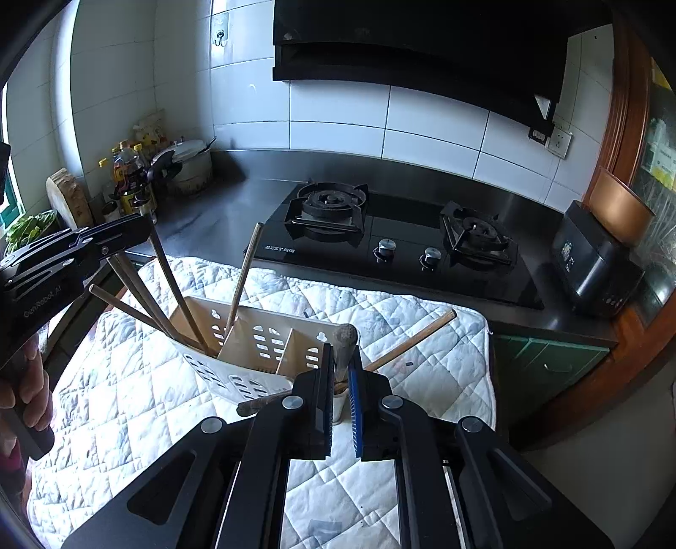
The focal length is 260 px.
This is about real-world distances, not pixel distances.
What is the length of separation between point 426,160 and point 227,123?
2.489 feet

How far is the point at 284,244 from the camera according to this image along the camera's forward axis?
0.612 m

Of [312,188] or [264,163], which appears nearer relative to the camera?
[312,188]

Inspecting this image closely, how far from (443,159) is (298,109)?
20.78 inches

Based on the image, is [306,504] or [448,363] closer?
[306,504]

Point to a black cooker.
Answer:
[592,262]

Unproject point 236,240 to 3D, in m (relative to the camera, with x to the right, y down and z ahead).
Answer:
(-0.257, -0.121, 0.624)

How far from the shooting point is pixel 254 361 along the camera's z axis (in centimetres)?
31.7

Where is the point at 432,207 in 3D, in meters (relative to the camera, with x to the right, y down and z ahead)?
(0.327, -0.275, 0.820)

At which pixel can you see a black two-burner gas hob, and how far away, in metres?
(402, 237), 0.668 metres

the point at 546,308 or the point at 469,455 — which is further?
the point at 546,308

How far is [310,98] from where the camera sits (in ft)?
2.307

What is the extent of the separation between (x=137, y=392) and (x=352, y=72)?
0.919 meters

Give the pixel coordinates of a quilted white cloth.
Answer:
(127,422)

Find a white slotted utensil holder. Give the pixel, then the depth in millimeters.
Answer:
(262, 334), 281 millimeters

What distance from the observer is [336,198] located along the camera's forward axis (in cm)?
70.8

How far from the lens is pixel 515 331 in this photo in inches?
19.01

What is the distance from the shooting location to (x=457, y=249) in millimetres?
631

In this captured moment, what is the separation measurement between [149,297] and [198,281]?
0.319m

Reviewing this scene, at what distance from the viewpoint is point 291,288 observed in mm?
480

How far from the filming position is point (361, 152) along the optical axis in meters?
0.814
